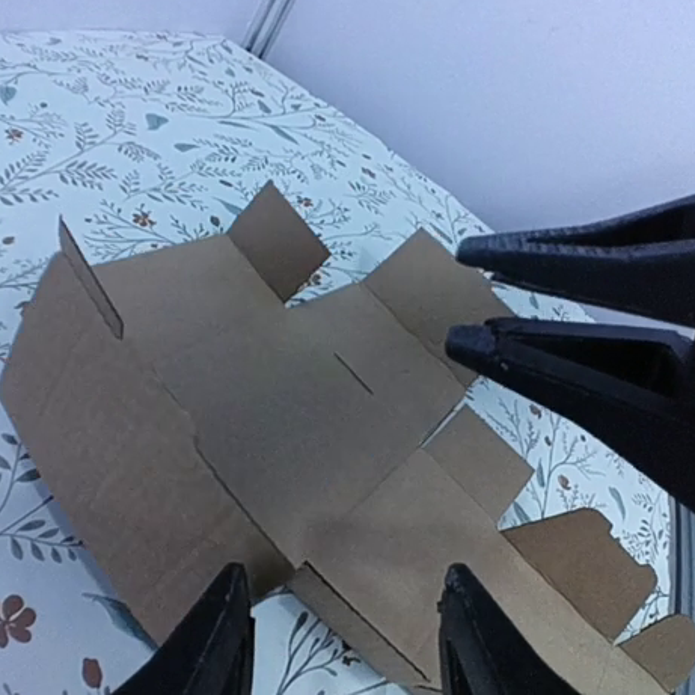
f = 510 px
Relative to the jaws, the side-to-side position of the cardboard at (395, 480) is 2.2 cm to the right.
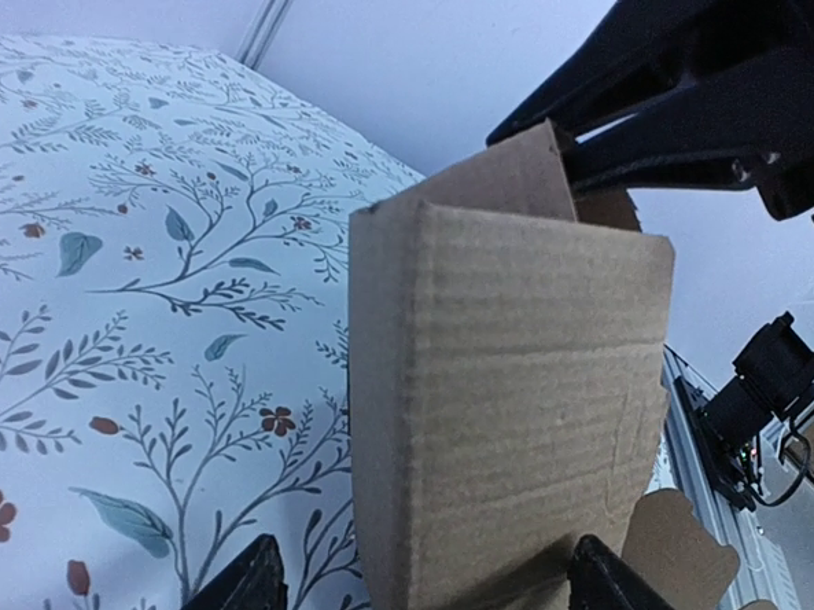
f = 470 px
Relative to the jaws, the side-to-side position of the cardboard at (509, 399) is 1.4 cm to the right.
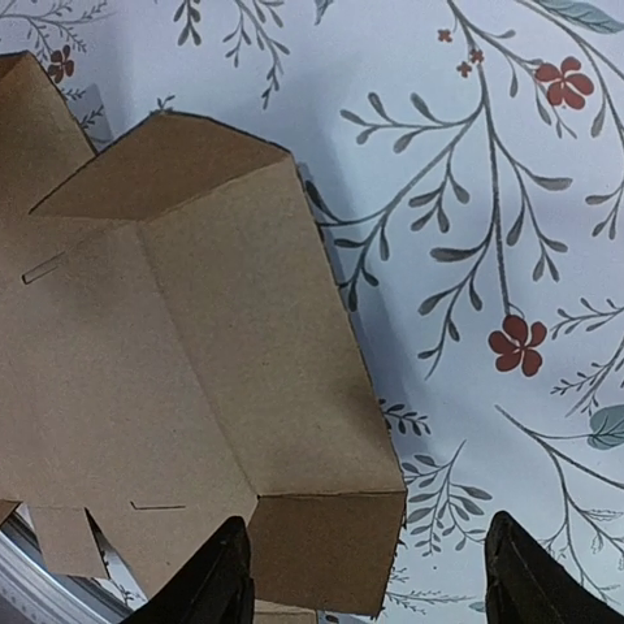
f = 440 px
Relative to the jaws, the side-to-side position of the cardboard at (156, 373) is 7.2 cm to the left.
